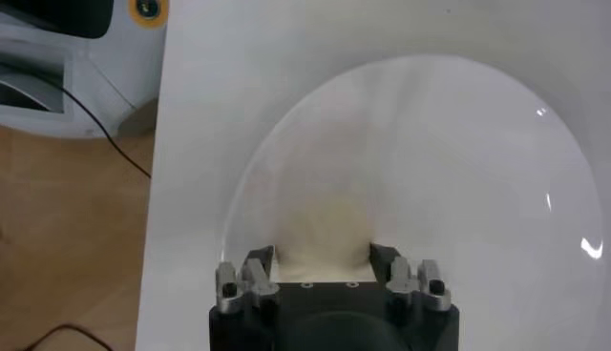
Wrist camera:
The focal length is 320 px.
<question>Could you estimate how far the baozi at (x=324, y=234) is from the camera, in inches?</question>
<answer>Approx. 9.4 inches.</answer>
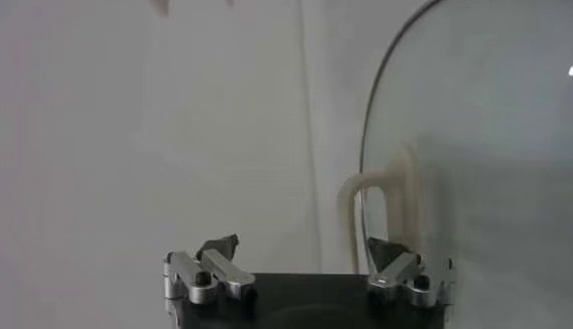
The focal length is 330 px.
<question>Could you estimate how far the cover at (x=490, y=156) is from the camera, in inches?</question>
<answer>Approx. 6.8 inches.</answer>
